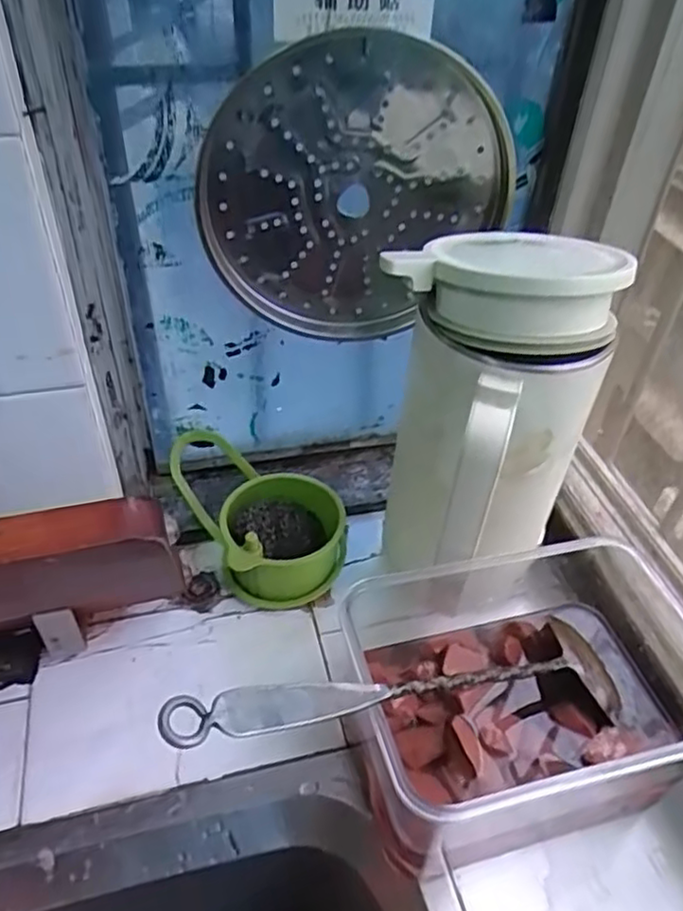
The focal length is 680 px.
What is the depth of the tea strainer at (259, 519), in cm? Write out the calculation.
Opposite edges: (180, 435), (328, 591)
True span ≈ 19.0 cm
Span in pixels = sqrt((328 - 180)^2 + (591 - 435)^2) = 215 px
Depth = focal length * true span / span in pixels = 680 * 19.0 / 215 = 60.1 cm
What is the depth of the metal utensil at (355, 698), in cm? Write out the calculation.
Opposite edges: (160, 709), (604, 669)
True span ≈ 25.9 cm
Span in pixels = sqrt((604 - 160)^2 + (709 - 669)^2) = 446 px
Depth = focal length * true span / span in pixels = 680 * 25.9 / 446 = 39.5 cm
